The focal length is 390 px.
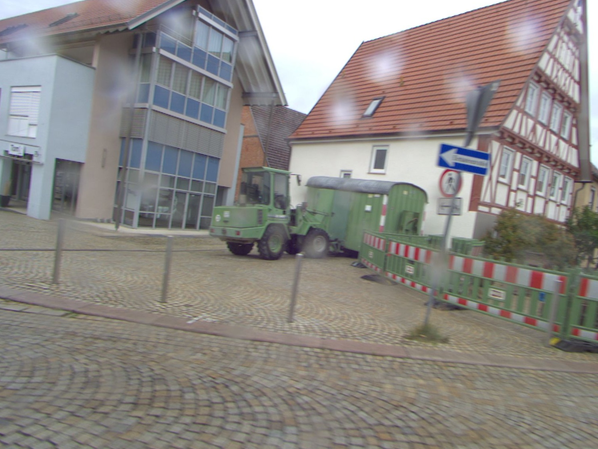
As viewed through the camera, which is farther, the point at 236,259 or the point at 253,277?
the point at 236,259

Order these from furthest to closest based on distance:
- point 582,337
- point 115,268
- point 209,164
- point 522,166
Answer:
1. point 209,164
2. point 522,166
3. point 115,268
4. point 582,337

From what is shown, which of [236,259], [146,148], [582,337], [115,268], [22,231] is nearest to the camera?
[582,337]

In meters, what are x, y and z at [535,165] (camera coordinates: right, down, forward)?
(9.90, -2.36, 15.81)

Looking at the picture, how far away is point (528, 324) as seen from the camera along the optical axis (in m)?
5.79

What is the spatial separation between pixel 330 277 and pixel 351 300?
7.21 feet

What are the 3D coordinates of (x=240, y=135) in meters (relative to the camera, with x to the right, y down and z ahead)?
(-4.22, -6.15, 29.05)

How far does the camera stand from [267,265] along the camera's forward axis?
419 inches

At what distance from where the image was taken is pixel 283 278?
8.59 meters

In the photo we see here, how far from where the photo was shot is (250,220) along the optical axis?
428 inches

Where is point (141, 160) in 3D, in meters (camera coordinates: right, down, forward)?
(-7.99, -3.15, 20.93)

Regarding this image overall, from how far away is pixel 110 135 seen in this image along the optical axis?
21.5 metres

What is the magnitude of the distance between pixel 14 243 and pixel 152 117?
11921 mm

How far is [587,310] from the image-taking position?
5664 mm

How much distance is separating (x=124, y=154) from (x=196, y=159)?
3.73 m

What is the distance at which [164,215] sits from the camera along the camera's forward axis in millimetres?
22336

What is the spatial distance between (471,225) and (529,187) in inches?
172

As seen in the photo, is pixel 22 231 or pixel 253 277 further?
pixel 22 231

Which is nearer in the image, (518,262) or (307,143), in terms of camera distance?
(518,262)

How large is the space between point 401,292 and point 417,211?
558cm

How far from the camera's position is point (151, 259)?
32.6ft

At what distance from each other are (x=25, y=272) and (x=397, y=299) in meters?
6.55

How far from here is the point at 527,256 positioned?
1189 cm
